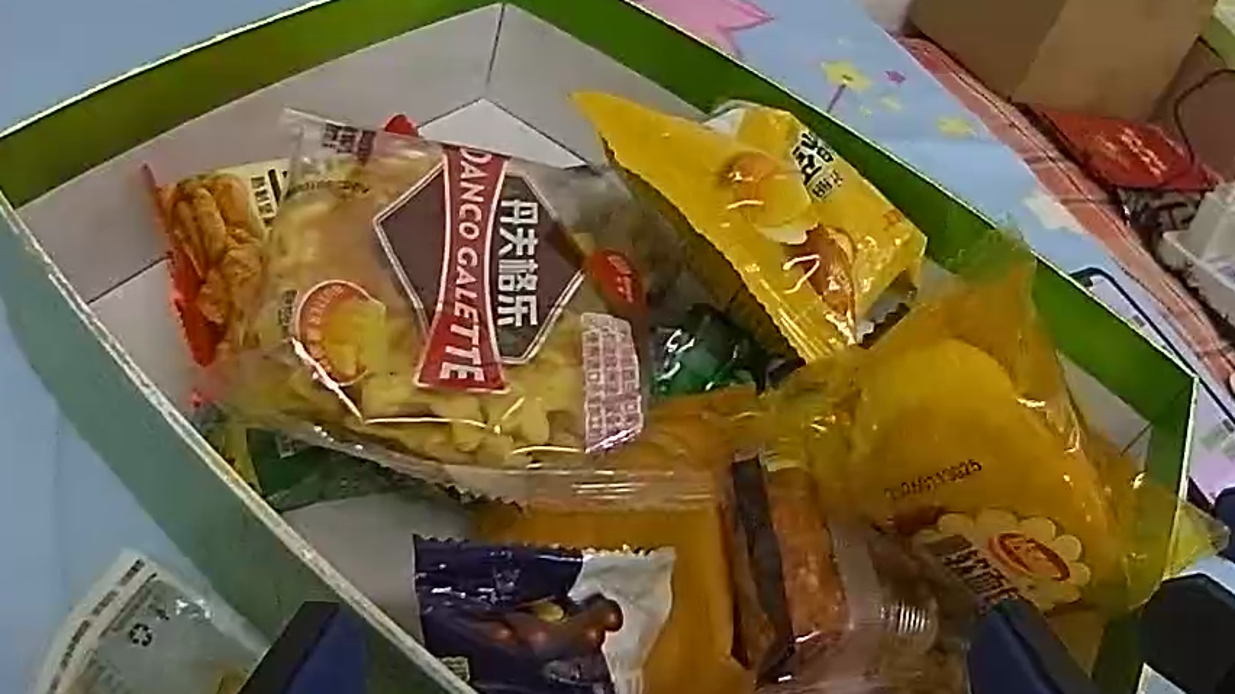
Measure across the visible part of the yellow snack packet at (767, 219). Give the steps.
Physical span ≈ 7.6 cm
Opposite edges: (634, 101), (871, 312)
Apparent span = √((871 − 634)² + (312 − 101)²) = 317 px
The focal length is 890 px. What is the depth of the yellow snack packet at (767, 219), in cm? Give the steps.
Distance from the camera = focal length × physical span ÷ apparent span = 890 × 7.6 ÷ 317 = 21.3 cm
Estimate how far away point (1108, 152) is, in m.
0.69
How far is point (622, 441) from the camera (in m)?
0.18
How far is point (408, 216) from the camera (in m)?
0.19
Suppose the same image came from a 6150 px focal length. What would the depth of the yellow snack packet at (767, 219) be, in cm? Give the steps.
Distance from the camera = focal length × physical span ÷ apparent span = 6150 × 7.6 ÷ 317 = 147.4 cm
